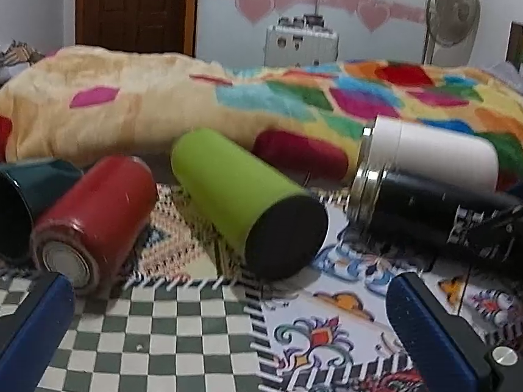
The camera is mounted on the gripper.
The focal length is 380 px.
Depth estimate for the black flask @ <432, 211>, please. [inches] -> 10.0 in
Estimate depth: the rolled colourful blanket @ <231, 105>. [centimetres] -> 61.5 cm
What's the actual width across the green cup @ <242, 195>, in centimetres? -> 5.9 cm
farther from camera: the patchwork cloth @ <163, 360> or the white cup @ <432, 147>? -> The white cup
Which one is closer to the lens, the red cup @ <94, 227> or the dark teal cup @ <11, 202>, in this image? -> The red cup
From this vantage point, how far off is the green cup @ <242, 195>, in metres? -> 0.251 m
